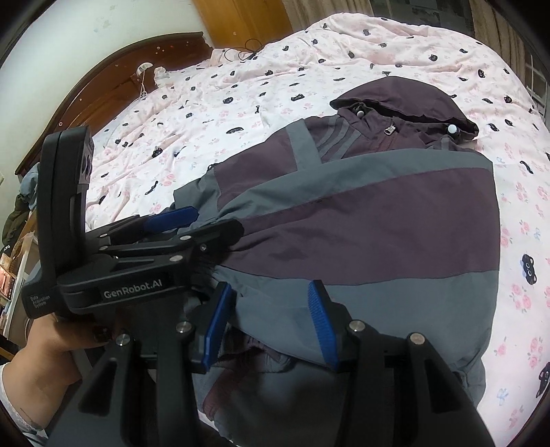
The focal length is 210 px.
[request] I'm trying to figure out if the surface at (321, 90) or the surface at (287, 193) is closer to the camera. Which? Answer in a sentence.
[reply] It's the surface at (287, 193).
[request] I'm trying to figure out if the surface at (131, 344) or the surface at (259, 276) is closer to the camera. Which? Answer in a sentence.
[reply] It's the surface at (131, 344).
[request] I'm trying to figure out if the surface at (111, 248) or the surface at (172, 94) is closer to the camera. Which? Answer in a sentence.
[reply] It's the surface at (111, 248).
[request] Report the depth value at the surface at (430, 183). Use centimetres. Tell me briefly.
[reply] Depth: 13.0 cm.
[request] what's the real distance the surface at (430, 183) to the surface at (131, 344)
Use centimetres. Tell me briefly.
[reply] Roughly 21.3 cm.
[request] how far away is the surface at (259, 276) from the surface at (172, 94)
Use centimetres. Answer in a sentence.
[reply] I'd say 116.5 cm.
